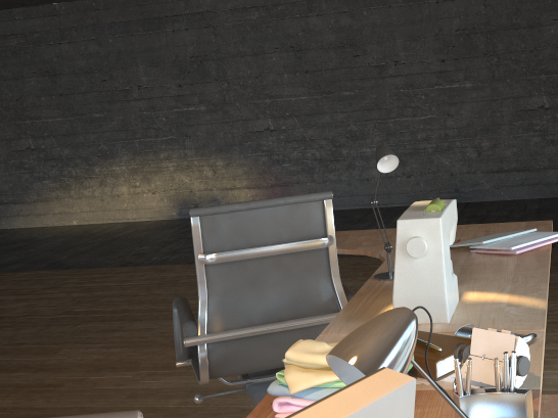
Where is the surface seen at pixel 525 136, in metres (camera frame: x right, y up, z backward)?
(2.57, 0.75, -9.21)

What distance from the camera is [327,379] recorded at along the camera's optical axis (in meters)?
1.64

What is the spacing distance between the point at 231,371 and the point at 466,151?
706 centimetres

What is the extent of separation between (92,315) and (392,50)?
4.90 metres

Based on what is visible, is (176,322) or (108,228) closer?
(176,322)

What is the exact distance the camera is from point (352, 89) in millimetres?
9694

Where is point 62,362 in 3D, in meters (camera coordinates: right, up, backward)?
(-1.14, -0.81, -4.94)

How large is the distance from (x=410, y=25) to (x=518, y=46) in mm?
1158

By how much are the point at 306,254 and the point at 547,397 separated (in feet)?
3.11

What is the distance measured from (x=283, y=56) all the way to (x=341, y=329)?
310 inches

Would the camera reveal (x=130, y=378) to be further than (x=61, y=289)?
No

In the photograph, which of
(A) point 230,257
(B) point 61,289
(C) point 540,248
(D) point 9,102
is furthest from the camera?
(D) point 9,102

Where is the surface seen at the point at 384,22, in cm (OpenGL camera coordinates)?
(112, 198, -947)

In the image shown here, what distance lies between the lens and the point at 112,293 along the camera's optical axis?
6508mm

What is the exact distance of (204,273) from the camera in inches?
108

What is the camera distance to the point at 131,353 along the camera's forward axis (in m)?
4.96

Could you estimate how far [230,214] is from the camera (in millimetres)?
2744

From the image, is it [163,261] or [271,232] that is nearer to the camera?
[271,232]

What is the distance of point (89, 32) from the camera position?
10.5m

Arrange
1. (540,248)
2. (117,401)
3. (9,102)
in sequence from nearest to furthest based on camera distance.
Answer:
(540,248), (117,401), (9,102)

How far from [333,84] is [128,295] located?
422cm

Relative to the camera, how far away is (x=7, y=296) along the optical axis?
6803 millimetres

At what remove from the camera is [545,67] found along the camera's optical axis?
29.7 ft
